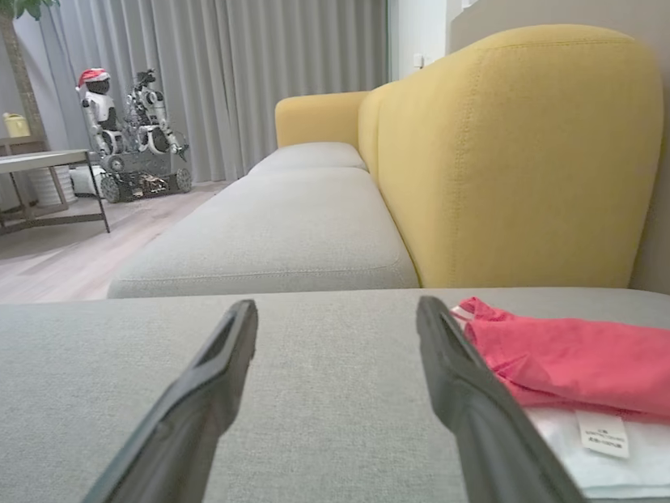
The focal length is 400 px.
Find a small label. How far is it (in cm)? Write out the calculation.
Location: (602, 433)
Edges: (580, 431), (628, 439)
Apparent size = √((628 - 580)² + (439 - 431)²) = 49 px
Real size ≈ 2.8 cm
Distance = focal length × real size / apparent size = 400 × 2.8 / 49 = 22.9 cm
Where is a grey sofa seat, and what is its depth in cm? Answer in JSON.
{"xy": [282, 232], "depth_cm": 76.9}
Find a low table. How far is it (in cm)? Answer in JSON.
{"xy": [6, 163], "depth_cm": 187.9}
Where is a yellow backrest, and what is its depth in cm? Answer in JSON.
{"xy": [526, 157], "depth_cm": 53.5}
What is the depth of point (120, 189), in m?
3.152
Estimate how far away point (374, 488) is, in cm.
22.8
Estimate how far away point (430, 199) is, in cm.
64.9
